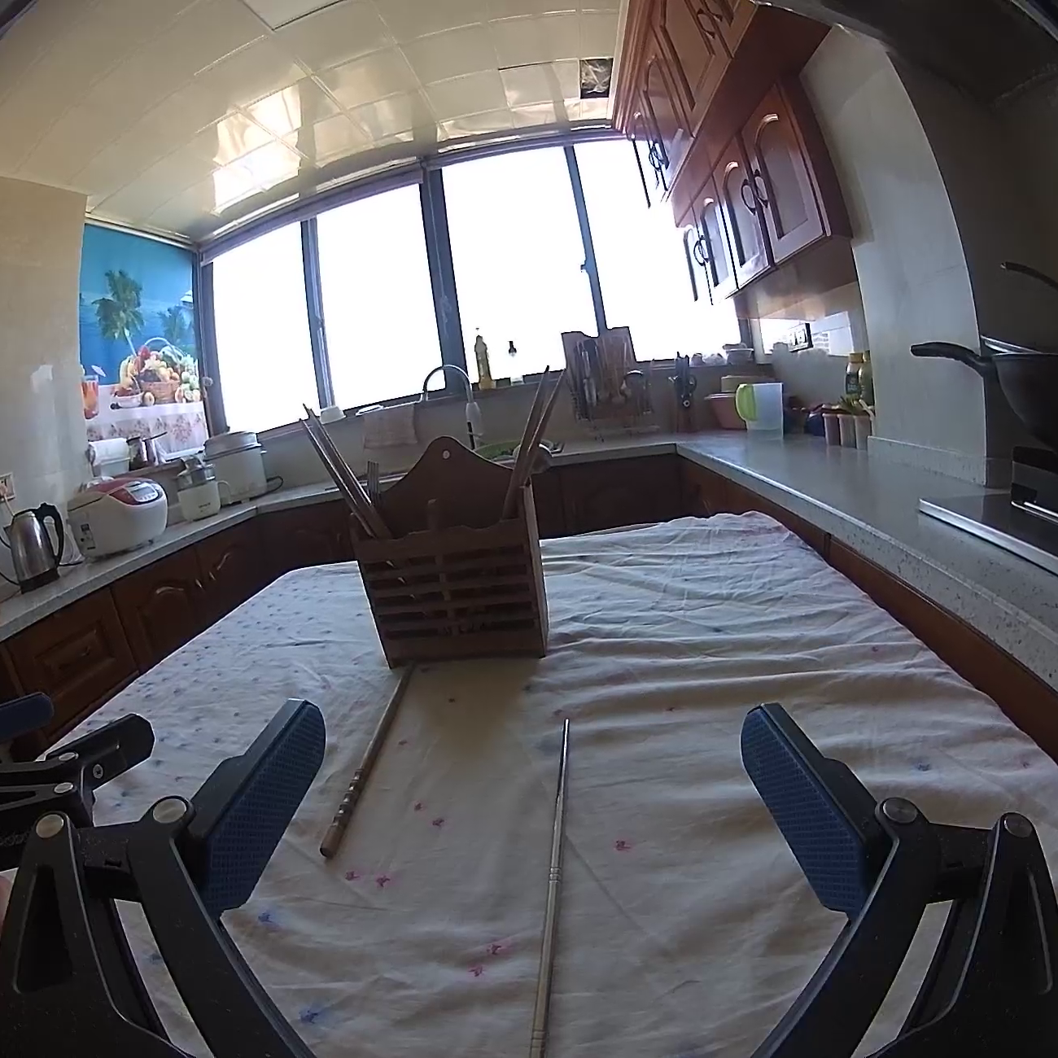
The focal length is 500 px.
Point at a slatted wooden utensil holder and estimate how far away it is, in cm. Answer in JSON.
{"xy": [458, 585], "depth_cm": 39.3}
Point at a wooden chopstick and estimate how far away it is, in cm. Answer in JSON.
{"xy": [336, 832], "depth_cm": 22.6}
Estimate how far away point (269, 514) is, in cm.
157.0
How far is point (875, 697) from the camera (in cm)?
25.9
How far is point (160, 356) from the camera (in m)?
1.743
